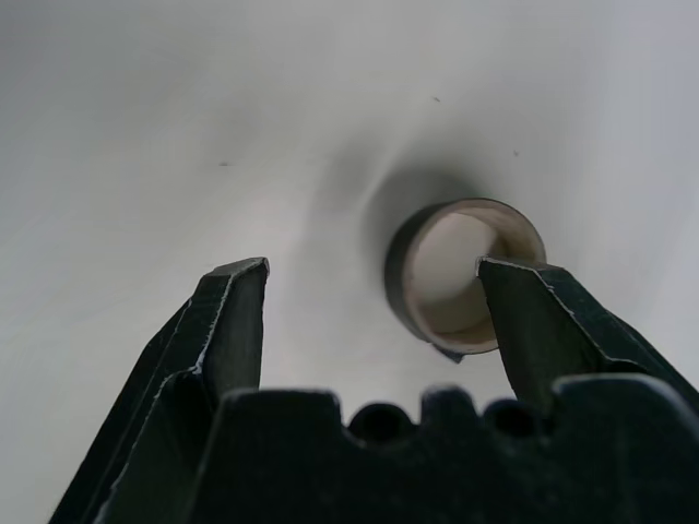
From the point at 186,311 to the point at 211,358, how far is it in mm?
11

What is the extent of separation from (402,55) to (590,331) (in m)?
0.12

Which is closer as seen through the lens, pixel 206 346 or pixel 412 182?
pixel 206 346

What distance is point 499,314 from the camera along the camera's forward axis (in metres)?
0.11

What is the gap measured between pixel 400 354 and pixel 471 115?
89mm

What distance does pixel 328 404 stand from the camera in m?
0.06

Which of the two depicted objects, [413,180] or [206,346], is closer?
[206,346]

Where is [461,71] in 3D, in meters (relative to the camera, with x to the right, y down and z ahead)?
(0.042, -0.068, 0.154)

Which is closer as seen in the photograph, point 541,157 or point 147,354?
point 147,354

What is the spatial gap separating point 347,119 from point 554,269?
87mm

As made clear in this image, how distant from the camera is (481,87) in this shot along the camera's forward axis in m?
0.16

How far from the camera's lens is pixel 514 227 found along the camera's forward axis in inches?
6.07

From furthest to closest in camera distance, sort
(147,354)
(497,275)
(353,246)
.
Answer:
(353,246), (497,275), (147,354)

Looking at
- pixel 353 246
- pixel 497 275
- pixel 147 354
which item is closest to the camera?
pixel 147 354

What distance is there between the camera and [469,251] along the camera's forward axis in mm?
155

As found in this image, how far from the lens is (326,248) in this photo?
0.467ft

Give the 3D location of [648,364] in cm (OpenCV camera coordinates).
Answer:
(4.4, 1.5, 6.1)

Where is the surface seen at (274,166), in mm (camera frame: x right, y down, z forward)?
(-22, -30, 138)

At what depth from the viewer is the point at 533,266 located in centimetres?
8.5

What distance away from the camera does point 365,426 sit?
0.201 ft

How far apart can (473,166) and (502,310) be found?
70mm

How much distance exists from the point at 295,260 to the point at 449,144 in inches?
2.71

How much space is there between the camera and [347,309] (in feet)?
0.47
